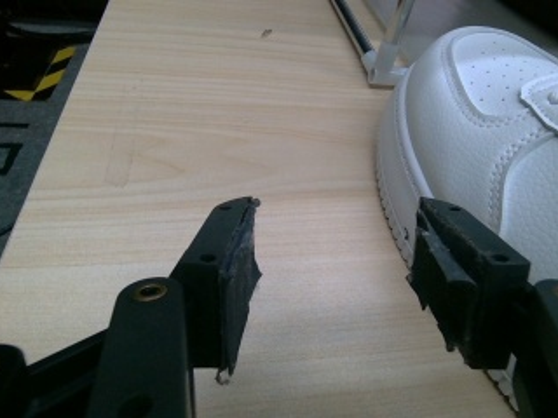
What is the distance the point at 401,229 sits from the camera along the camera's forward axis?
155 millimetres

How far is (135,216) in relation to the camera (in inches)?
6.12

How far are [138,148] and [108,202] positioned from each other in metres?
0.035

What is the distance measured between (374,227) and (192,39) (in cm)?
18.3

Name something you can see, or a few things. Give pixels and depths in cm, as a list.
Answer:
- white sneaker (544, 157): 11.0 cm

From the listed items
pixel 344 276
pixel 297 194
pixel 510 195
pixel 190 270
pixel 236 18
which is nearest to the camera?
pixel 190 270

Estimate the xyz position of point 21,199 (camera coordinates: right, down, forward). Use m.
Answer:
(-0.586, -0.022, 0.899)

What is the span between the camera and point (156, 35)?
0.838 ft

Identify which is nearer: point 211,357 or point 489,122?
point 211,357

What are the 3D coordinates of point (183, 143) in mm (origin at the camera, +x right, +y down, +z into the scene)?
(-46, -32, 187)

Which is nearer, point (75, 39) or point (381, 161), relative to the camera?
point (381, 161)

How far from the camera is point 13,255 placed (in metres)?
0.139

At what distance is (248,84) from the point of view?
0.750 feet

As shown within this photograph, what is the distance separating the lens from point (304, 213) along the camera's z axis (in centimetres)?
16.5

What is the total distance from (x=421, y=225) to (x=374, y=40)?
232mm

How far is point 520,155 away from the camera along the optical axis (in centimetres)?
11.5

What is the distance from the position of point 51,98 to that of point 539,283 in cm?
134.0

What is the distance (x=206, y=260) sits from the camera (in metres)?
0.076
